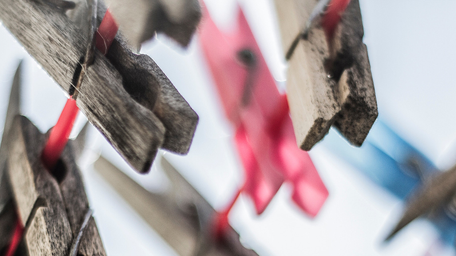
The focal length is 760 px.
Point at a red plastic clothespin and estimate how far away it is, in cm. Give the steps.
Pixel: (259, 118)
Edges: (203, 5), (310, 216)
Size in the image = √((310 − 203)² + (216 − 5)²) = 237 px
Real size ≈ 6.3 cm
Distance from the camera = focal length × real size / size in the image = 760 × 6.3 / 237 = 20.2 cm
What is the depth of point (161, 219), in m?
0.220
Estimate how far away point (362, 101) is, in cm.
12.5
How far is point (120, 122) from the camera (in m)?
0.118
